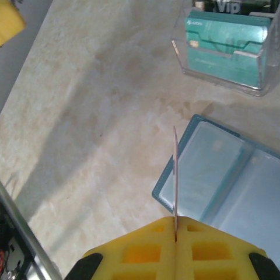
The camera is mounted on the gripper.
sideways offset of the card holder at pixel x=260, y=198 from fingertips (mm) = right by 74
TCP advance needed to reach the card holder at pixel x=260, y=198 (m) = 0.084
